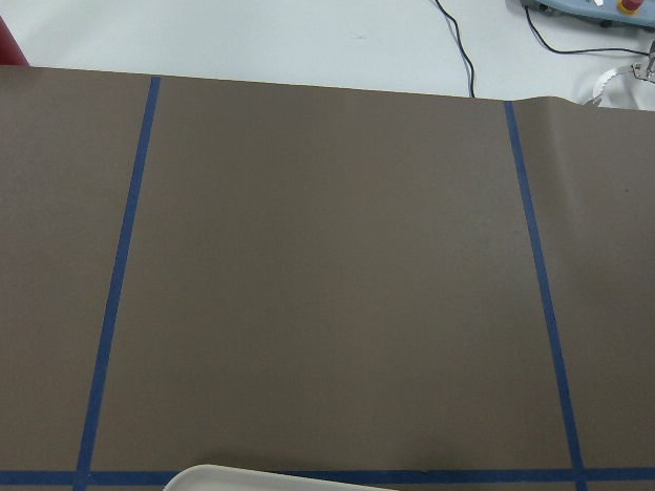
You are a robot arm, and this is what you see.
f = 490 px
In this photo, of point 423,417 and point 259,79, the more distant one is point 259,79.
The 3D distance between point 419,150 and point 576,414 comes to 0.297 m.
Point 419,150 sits 0.528 m from the camera.
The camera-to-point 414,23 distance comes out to 0.770 m.
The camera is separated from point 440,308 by 0.454 m.
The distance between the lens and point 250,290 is 0.443 m.
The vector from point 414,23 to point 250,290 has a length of 0.549 m.
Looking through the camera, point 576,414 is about 0.425 m away.
